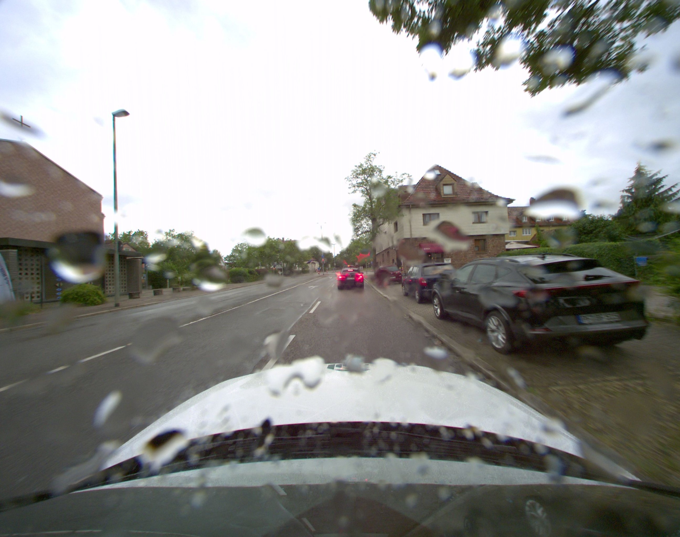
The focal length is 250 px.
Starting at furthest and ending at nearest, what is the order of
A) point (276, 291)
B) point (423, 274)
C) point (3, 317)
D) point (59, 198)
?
point (59, 198) → point (276, 291) → point (3, 317) → point (423, 274)

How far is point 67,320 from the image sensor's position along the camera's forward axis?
9855 millimetres

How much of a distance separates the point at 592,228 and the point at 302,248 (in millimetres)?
66419

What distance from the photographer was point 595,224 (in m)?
20.4

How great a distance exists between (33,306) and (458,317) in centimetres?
1835

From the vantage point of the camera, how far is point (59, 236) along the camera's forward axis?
71.1 feet

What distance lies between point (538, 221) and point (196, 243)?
81062 mm

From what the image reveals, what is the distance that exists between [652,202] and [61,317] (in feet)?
137

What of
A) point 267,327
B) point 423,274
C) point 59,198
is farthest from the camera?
point 59,198

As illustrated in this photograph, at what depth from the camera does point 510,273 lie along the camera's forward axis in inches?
148

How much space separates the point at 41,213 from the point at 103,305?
587 inches

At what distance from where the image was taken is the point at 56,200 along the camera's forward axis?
851 inches

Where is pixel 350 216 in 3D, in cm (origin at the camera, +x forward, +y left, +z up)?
(2505, -58, 490)

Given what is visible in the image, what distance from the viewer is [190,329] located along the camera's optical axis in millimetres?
6448

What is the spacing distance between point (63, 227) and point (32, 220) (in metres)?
2.23

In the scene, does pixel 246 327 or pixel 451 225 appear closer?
pixel 246 327

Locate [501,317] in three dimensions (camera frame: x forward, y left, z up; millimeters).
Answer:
(3800, -2345, -749)

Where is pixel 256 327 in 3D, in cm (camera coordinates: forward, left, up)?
(656, 228, -153)

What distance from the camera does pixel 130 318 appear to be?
8.77 m

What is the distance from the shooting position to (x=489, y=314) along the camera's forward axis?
164 inches

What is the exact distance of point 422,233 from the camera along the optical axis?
2330 cm

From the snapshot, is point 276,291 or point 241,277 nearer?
point 276,291

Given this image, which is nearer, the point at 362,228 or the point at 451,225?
the point at 451,225
